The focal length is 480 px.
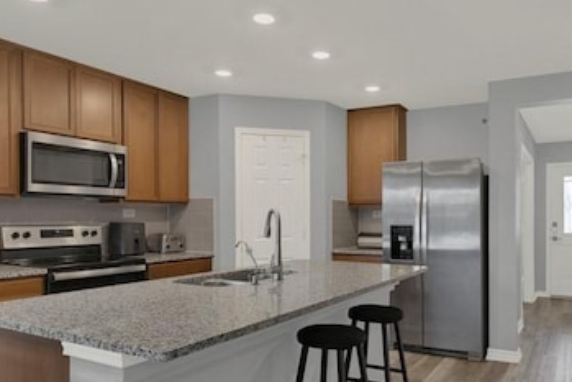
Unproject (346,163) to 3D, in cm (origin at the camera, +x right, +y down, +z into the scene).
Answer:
(68, -30, 523)

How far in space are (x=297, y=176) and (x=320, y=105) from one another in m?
0.75

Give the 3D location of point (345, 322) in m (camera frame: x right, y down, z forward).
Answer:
(0.35, 0.77, 2.74)

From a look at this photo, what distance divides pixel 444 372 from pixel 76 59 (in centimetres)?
373

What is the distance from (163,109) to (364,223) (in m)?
2.39

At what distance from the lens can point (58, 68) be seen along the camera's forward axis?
3916 mm

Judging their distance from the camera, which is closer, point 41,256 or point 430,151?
point 41,256

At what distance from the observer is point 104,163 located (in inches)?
163

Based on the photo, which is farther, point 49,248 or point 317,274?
point 49,248

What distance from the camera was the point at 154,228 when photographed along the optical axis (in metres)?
4.94

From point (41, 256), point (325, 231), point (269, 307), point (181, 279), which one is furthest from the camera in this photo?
point (325, 231)

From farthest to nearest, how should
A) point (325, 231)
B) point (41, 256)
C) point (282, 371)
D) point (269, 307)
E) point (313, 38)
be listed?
point (325, 231) → point (41, 256) → point (313, 38) → point (282, 371) → point (269, 307)

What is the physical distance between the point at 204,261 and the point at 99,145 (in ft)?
4.33

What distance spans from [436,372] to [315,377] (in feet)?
5.43

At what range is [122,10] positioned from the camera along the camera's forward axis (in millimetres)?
3020

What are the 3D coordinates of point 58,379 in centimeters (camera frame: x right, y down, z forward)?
(-70, 60, 159)

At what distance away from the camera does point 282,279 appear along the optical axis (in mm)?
2522

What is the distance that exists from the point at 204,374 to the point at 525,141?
5.29m

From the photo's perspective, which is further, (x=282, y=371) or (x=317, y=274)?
(x=317, y=274)

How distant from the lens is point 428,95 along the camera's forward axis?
4.64 metres

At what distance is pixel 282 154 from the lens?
15.8 feet

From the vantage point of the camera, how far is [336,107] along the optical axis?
5.09 meters

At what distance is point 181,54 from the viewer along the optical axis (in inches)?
148
